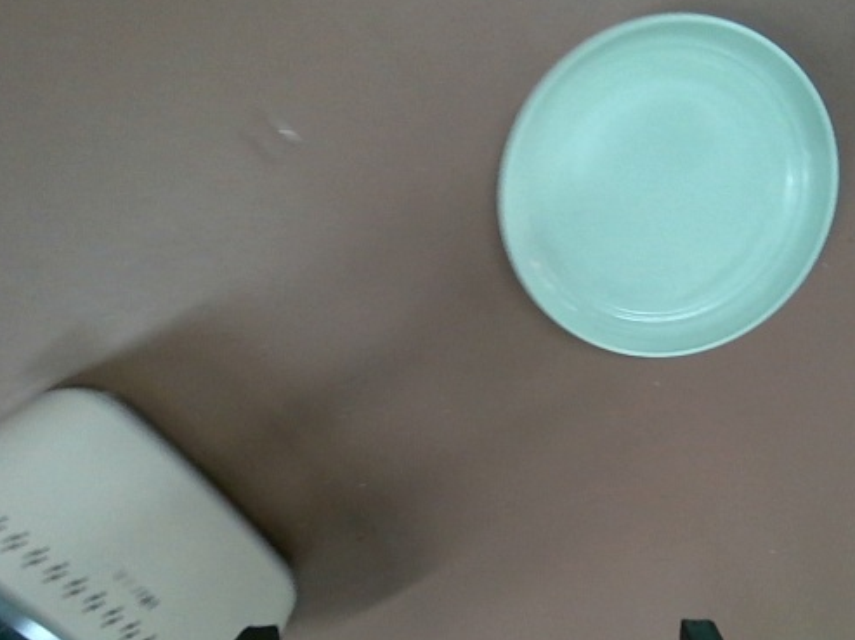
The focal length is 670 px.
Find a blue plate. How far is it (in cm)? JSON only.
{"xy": [670, 172], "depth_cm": 41.1}
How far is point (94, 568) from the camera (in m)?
0.390
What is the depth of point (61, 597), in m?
0.366
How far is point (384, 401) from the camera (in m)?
0.488
